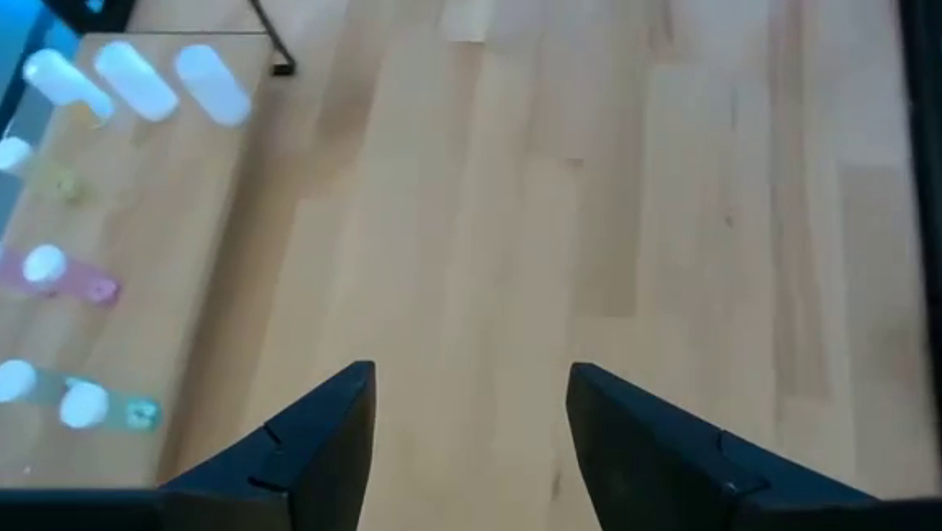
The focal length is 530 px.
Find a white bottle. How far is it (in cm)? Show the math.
Location: (130, 75)
Edge pixels: (120, 96), (150, 65)
Apparent size = √((150 - 120)² + (96 - 65)²) = 43 px
Physical size ≈ 3.4 cm
Distance = focal length · physical size / apparent size = 530 · 3.4 / 43 = 41.9 cm
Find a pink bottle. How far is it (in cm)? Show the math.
Location: (53, 272)
Edge pixels: (25, 257), (113, 301)
Apparent size = √((113 - 25)² + (301 - 257)²) = 98 px
Physical size ≈ 6.7 cm
Distance = focal length · physical size / apparent size = 530 · 6.7 / 98 = 36.2 cm
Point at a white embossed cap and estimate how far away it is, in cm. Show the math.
Location: (86, 401)
Edge pixels: (60, 405), (107, 405)
Apparent size = 107 - 60 = 47 px
Physical size ≈ 2.9 cm
Distance = focal length · physical size / apparent size = 530 · 2.9 / 47 = 32.7 cm
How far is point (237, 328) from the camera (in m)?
0.436
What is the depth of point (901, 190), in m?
0.387
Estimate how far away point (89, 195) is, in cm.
44.2
